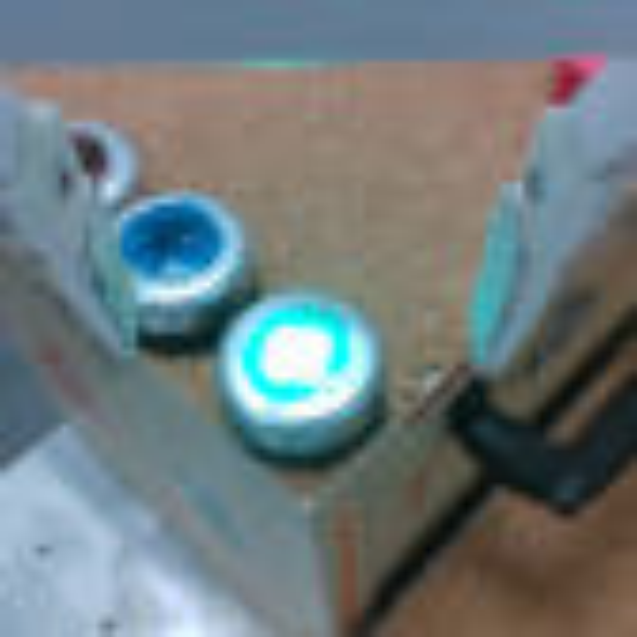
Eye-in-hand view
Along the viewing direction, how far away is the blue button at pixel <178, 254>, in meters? Roughly 0.343 meters
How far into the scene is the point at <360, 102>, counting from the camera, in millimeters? Roughly 451 millimeters
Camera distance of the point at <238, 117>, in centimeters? Roughly 44.9 centimeters
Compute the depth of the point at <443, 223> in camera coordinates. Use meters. Roughly 0.397 meters
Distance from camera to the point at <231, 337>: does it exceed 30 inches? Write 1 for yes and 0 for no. 0
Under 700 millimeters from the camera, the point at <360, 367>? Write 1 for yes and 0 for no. 1
